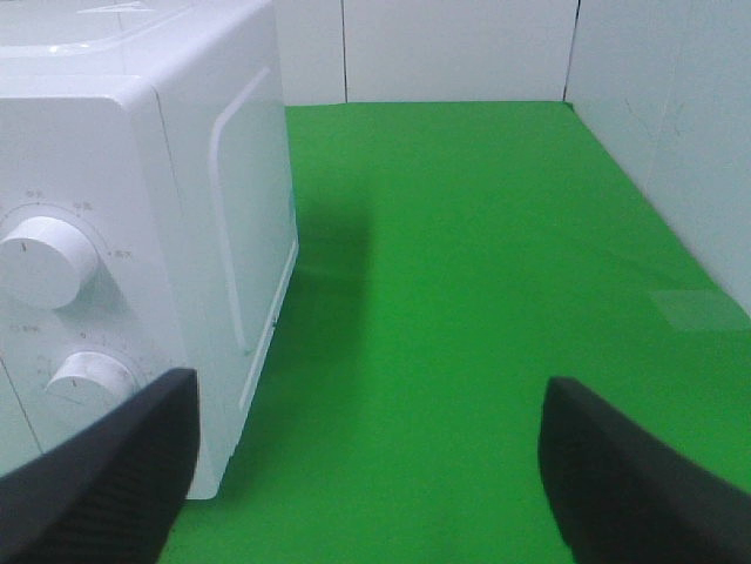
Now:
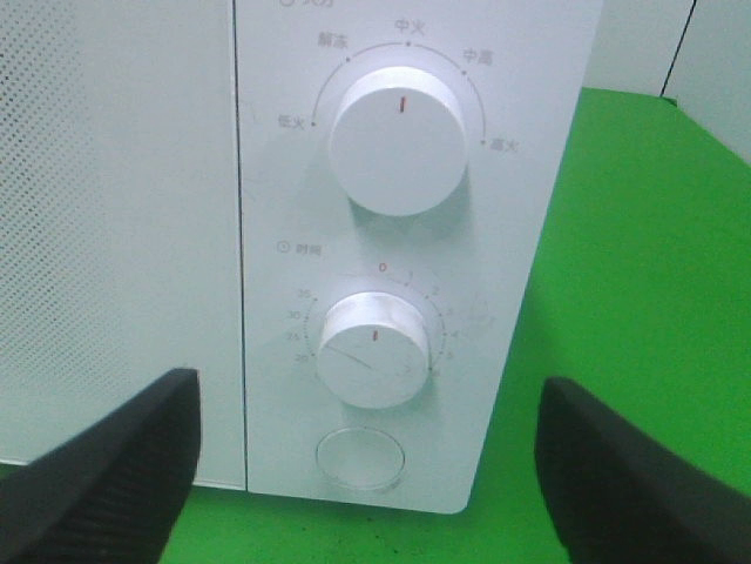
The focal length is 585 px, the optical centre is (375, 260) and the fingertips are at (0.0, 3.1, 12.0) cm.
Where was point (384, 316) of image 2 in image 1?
[81, 369]
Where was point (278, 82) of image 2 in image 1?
out of view
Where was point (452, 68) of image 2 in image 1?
[70, 214]
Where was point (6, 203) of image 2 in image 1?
out of view
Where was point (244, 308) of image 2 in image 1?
[7, 371]
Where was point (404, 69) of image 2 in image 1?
[39, 219]
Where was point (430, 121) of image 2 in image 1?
[43, 254]
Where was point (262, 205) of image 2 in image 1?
out of view
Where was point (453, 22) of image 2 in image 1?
[59, 189]
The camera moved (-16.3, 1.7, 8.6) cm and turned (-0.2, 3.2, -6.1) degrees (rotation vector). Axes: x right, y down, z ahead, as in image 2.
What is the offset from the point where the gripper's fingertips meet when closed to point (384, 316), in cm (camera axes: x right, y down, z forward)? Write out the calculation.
Match in image 1: (81, 369)
Lens distortion: small
Without the rotation = (81, 369) rotated by (0.2, -3.2, 6.1) degrees = (29, 336)
Shift in x = 29 - 384 = -355 px
Pixels from centre = 29 - 375 = -346 px
Depth = (focal length × move right - pixels from centre × move ahead) / shift = (585 × (-16.3) - (-346) × 8.6) / (-355) = (-9535.5 - (-2975.6)) / (-355) = -6559.9 / (-355) = 18.5 cm
Right of the camera = (x - centre x) × depth / focal length = (384 - 375) × 18.5 / 585 = 0.3 cm
Down from the camera = (y - centre y) × depth / focal length = (316 - 260) × 18.5 / 585 = 1.8 cm
From the fingertips = (right, down, depth) - fingertips = (0.3, 1.8, 18.5) - (0.0, 3.1, 12.0) = (0.3, -1.3, 6.5) cm
Is that point where the fingertips would close? no
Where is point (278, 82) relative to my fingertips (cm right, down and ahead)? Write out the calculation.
Match in image 1: out of view, so can't triangulate
Estimated depth ≈ 16.5 cm
Right of the camera = (x - centre x) × depth / focal length = (278 - 375) × 16.5 / 585 = -2.7 cm
Down from the camera = (y - centre y) × depth / focal length = (82 - 260) × 16.5 / 585 = -5.0 cm
From the fingertips = (right, down, depth) - fingertips = (-2.7, -5.0, 16.5) - (0.0, 3.1, 12.0) = (-2.7, -8.1, 4.5) cm
Is that point where the fingertips would close? no
